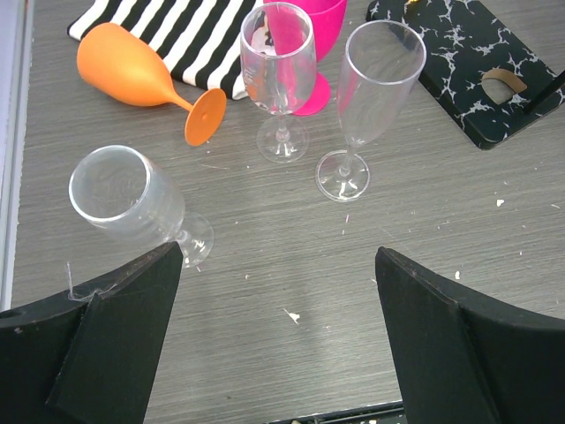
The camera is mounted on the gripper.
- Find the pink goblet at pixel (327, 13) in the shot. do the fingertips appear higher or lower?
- lower
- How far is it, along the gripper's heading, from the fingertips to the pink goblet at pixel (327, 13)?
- 24.2 cm
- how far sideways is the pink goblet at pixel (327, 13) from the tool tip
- right: 4.0 cm
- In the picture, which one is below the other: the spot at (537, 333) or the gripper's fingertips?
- the spot at (537, 333)
